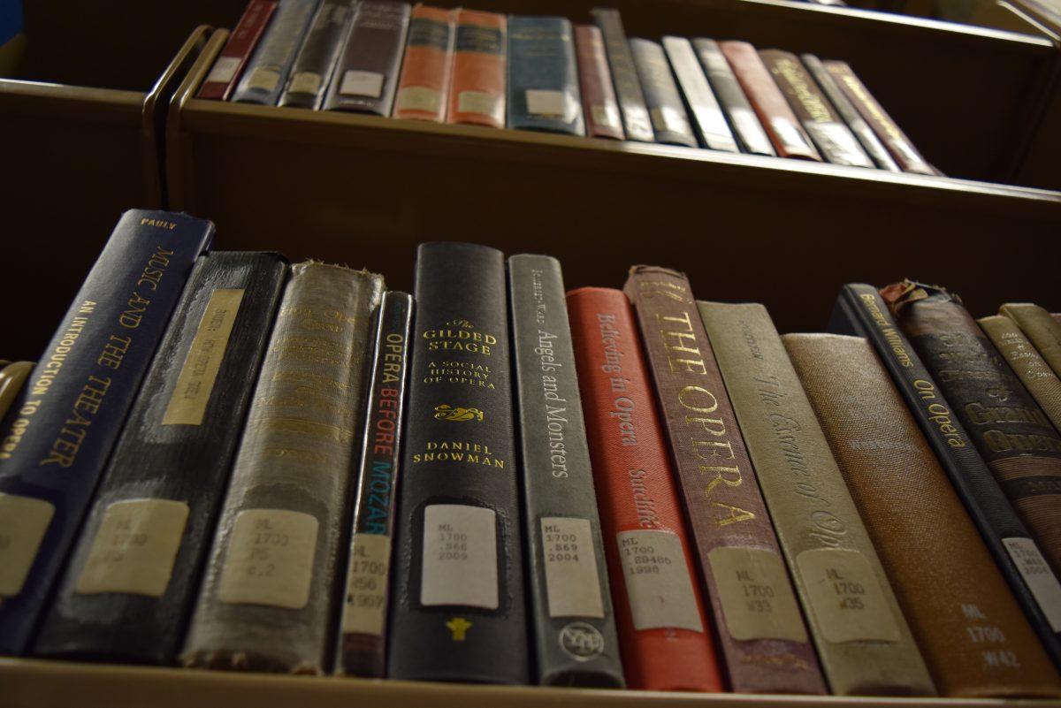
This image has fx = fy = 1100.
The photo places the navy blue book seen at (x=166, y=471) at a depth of 54 centimetres.
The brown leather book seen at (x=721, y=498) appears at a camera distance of 59 centimetres.
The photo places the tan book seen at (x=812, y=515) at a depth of 59 centimetres.
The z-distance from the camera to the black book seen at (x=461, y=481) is 57 centimetres.
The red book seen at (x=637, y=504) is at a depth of 59 centimetres.
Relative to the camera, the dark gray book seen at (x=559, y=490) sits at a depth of 58 centimetres.
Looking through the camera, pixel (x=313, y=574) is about 51 centimetres away.
